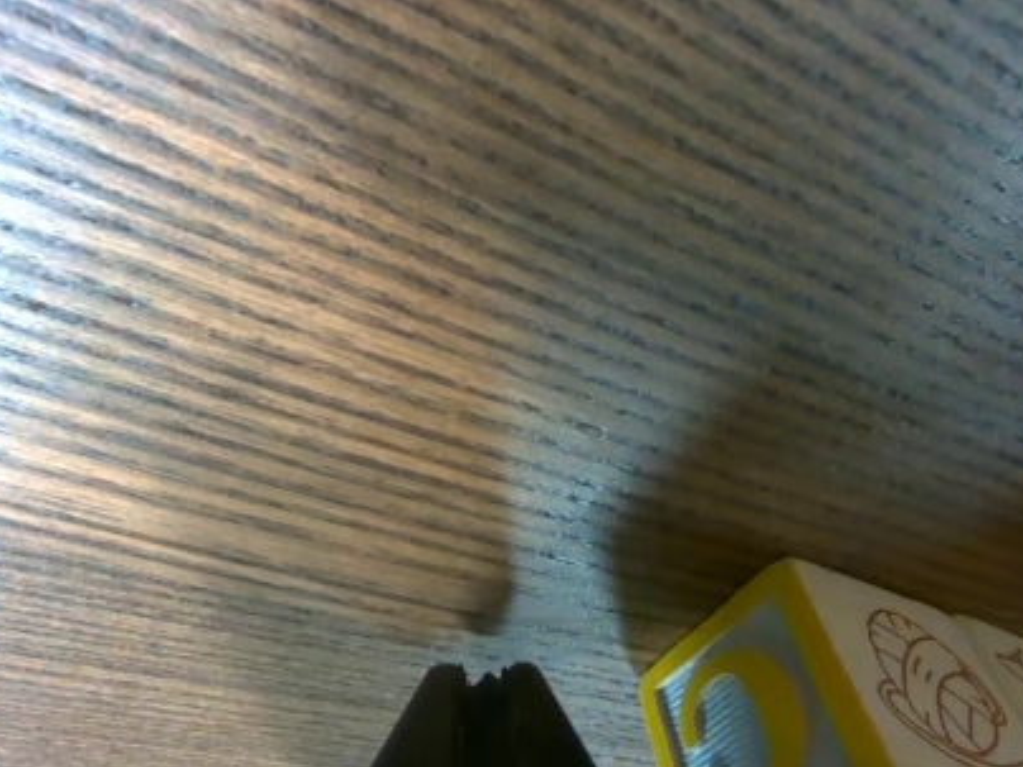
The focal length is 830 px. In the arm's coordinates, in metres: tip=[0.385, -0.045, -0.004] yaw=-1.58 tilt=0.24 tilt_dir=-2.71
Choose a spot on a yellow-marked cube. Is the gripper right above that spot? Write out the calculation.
Yellow-marked cube: pixel (849, 755)
Where the gripper would land: (479, 637)
Error right in the image ≈ 0.034 m
Error up in the image ≈ 0.010 m (measured in the arm's xy plane; from this camera angle, the point appears below the landing spot)
Image right, in the arm's axes = (cos(yaw), sin(yaw)) = (cos(-1.58), sin(-1.58)) = (-0.009, -1.000)
Image up, in the arm's axes = (-sin(yaw), cos(yaw)) = (1.000, -0.009)
Move = error right × image right + error up × image up = 0.034 × (-0.009, -1.000) + 0.010 × (1.000, -0.009) = (0.010, -0.034) m
Goal = tip + move = (0.385, -0.045) + (0.010, -0.034) = (0.395, -0.079) m
Distance to move = √(0.010² + (-0.034)²) = 0.035 m
Lined up (within 0.02 m)? 0.035 ≥ 0.02, so no
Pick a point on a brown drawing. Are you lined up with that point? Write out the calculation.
Brown drawing: pixel (938, 699)
Where the gripper would land: (479, 637)
Error right in the image ≈ 0.048 m
Error up in the image ≈ 0.006 m (measured in the arm's xy plane; from this camera angle, the point appears below the landing spot)
Image right, in the arm's axes = (cos(yaw), sin(yaw)) = (cos(-1.58), sin(-1.58)) = (-0.009, -1.000)
Image up, in the arm's axes = (-sin(yaw), cos(yaw)) = (1.000, -0.009)
Move = error right × image right + error up × image up = 0.048 × (-0.009, -1.000) + 0.006 × (1.000, -0.009) = (0.006, -0.048) m
Goal = tip + move = (0.385, -0.045) + (0.006, -0.048) = (0.391, -0.093) m
Distance to move = √(0.006² + (-0.048)²) = 0.048 m
Lined up (within 0.02 m)? 0.048 ≥ 0.02, so no
